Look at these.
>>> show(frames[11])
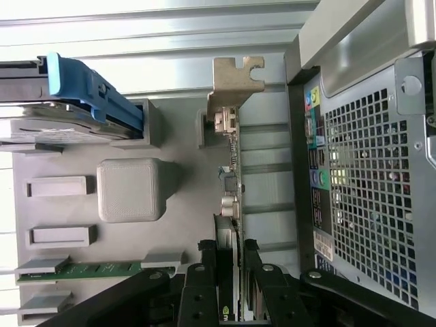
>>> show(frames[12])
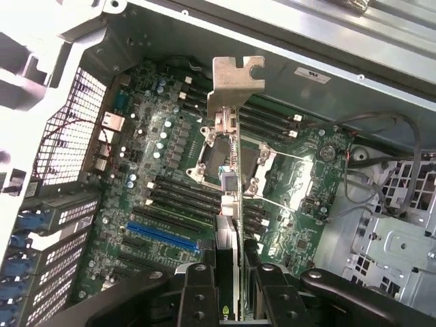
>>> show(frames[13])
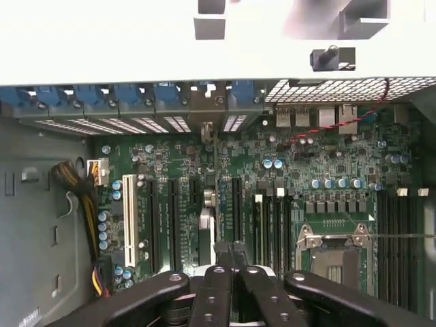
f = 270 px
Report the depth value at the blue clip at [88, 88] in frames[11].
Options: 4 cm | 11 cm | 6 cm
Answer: 11 cm
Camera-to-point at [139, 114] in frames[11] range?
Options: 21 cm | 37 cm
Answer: 21 cm
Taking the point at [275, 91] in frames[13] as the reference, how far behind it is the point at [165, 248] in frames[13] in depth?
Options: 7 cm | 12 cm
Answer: 7 cm
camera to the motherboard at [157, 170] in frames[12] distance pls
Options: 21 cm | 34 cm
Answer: 34 cm
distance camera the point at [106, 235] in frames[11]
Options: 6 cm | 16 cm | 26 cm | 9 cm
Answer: 26 cm
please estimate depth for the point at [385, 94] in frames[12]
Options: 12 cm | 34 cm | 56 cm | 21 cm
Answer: 21 cm
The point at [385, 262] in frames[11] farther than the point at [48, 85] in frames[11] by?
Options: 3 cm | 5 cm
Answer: 5 cm
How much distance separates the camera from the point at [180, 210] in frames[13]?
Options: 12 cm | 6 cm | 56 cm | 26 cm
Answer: 26 cm
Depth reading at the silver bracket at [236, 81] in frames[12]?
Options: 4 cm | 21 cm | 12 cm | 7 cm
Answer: 12 cm
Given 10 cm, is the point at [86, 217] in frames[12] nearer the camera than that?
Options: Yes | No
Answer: No
